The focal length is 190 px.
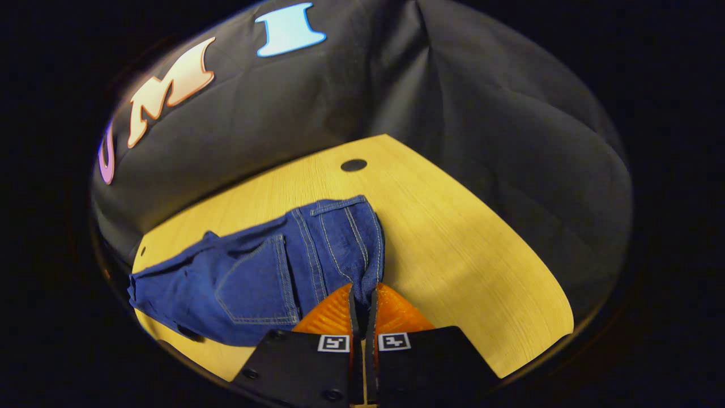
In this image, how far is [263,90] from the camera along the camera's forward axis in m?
0.32

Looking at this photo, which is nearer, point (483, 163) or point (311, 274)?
point (311, 274)

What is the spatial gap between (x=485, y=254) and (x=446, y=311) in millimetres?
95

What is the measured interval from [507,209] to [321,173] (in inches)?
23.10

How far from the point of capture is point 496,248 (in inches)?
7.24

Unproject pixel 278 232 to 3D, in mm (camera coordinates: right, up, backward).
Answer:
(-112, -35, -229)

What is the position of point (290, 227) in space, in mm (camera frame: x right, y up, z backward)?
(-95, -27, -229)

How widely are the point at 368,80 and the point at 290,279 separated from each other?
0.55m

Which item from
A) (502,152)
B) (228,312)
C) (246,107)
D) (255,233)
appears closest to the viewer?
(228,312)

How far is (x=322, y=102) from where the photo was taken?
1.325 ft

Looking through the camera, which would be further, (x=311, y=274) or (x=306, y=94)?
(x=306, y=94)

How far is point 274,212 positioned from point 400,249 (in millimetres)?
225

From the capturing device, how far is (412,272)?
0.610 ft

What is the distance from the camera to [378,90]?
1.405 ft

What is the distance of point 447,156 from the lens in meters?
0.61

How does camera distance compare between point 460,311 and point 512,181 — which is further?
point 512,181

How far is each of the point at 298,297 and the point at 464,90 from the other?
0.71 meters

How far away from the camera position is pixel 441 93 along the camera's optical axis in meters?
0.47

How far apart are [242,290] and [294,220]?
127 mm

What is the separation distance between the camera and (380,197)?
29.5 cm

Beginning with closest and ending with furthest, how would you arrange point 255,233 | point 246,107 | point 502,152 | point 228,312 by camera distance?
point 228,312 < point 255,233 < point 246,107 < point 502,152

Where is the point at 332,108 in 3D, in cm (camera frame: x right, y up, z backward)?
(-8.0, 31.0, -42.4)

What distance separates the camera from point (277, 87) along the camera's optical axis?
32.7 cm
